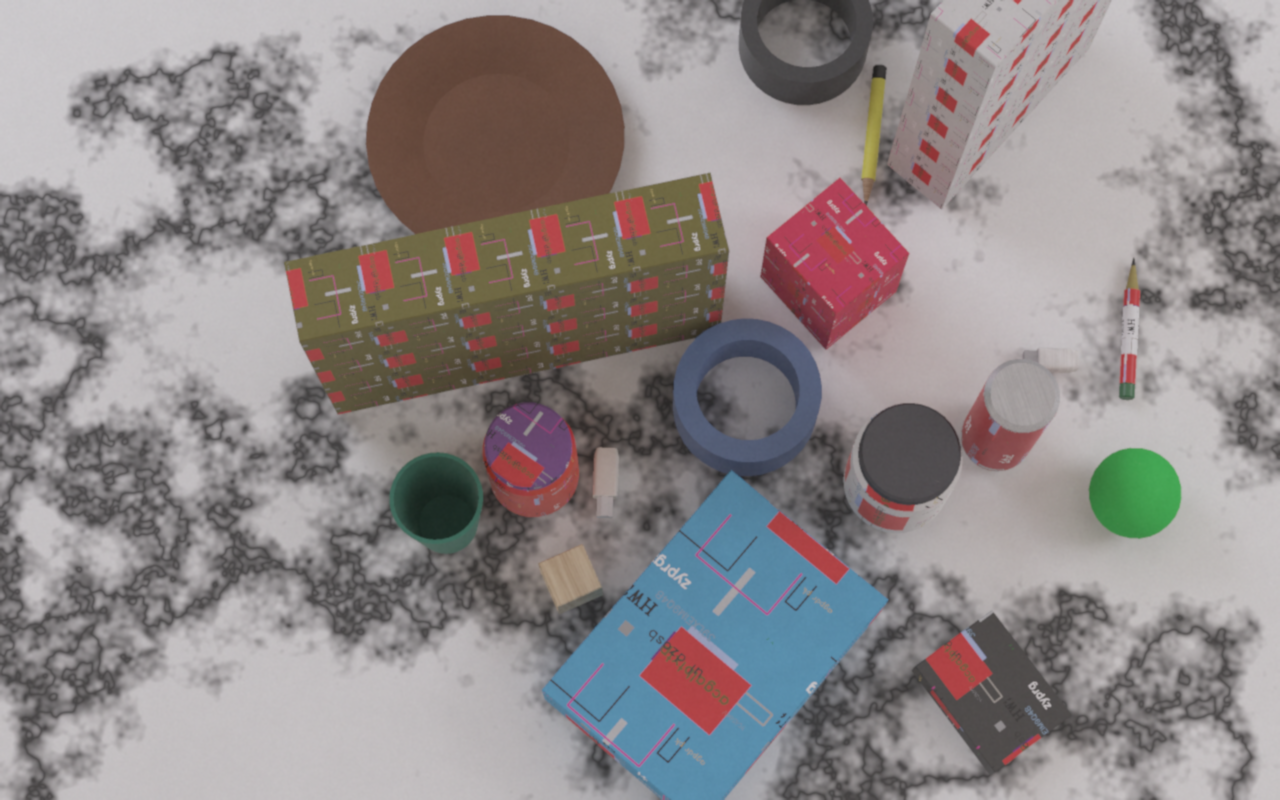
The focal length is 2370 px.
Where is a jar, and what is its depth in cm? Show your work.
Location: (902, 467)
Edges: (856, 440), (949, 495)
Span in pixels = √((949 - 856)² + (495 - 440)²) = 108 px
Actual span ≈ 7.5 cm
Depth = focal length · actual span / span in pixels = 2370 · 7.5 / 108 = 164.6 cm
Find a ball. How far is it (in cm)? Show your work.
Location: (1135, 493)
Edges: (1089, 493), (1181, 493)
Span in pixels = 1181 - 1089 = 92 px
Actual span ≈ 6.5 cm
Depth = focal length · actual span / span in pixels = 2370 · 6.5 / 92 = 167.4 cm
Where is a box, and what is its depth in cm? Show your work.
Location: (512, 294)
Edges: (299, 340), (728, 250)
Span in pixels = √((728 - 299)² + (340 - 250)²) = 438 px
Actual span ≈ 29.4 cm
Depth = focal length · actual span / span in pixels = 2370 · 29.4 / 438 = 159.1 cm
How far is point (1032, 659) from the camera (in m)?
1.735
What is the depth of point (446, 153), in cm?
182.7
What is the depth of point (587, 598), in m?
1.732
